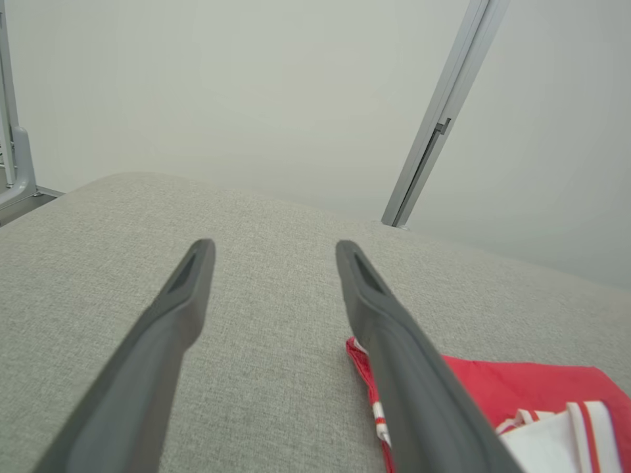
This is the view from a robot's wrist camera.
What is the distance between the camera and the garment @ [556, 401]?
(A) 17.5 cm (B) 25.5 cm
B
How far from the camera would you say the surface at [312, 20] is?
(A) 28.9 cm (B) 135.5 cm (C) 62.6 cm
C
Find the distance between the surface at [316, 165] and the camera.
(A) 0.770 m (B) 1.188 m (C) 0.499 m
A
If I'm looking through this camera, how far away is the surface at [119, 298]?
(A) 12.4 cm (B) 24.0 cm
B
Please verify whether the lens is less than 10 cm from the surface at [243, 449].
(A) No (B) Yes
A
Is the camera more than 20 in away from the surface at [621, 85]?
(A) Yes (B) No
A
